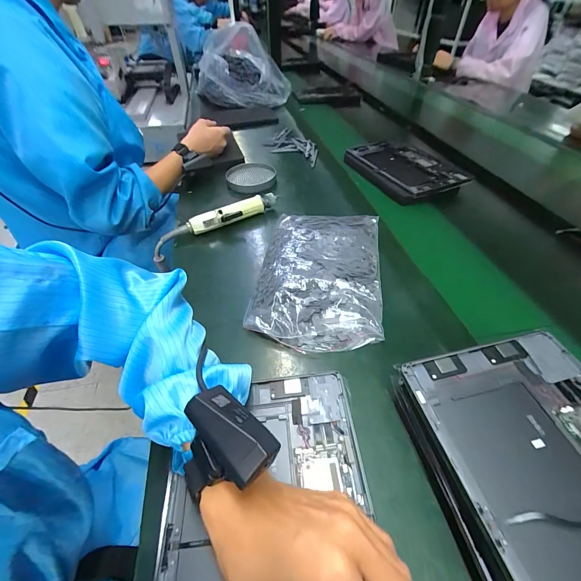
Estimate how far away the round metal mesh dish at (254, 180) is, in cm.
68.8
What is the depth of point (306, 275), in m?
0.43
